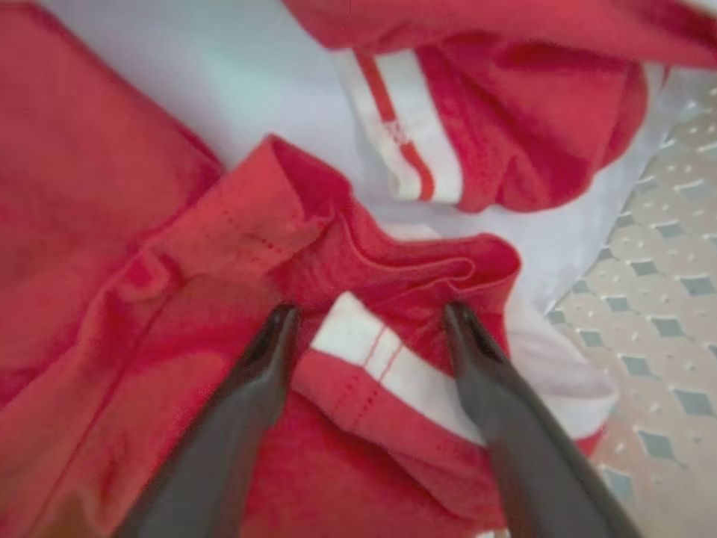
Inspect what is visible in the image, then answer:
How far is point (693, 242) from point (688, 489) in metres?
0.060

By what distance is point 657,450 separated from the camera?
0.078 meters

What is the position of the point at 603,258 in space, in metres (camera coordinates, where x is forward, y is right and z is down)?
(0.115, 0.079, -0.003)

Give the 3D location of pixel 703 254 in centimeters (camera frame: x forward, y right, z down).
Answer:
(8.8, 8.8, -0.4)

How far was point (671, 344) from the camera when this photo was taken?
86 mm

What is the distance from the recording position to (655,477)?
0.076 metres

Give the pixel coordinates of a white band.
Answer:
(364, 340)

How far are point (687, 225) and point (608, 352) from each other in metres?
0.040

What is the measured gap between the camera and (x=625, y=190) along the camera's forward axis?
0.111 m

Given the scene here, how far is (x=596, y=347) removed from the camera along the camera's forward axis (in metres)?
0.103

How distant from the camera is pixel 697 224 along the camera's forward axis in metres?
0.092

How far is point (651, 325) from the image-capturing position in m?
0.092

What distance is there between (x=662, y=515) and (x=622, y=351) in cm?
4.0

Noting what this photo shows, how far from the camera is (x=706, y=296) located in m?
0.083

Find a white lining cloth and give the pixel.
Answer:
[244, 90]
